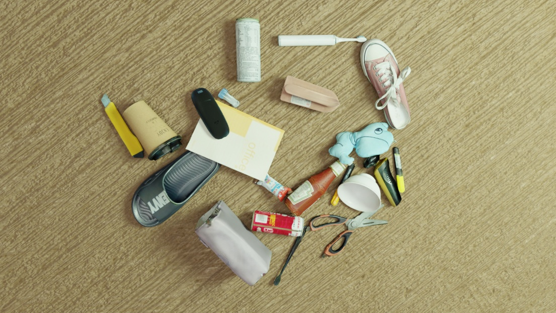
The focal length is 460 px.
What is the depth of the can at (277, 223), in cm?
120.2
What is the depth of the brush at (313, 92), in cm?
114.6
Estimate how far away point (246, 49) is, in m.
1.086
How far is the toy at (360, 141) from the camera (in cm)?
117.4
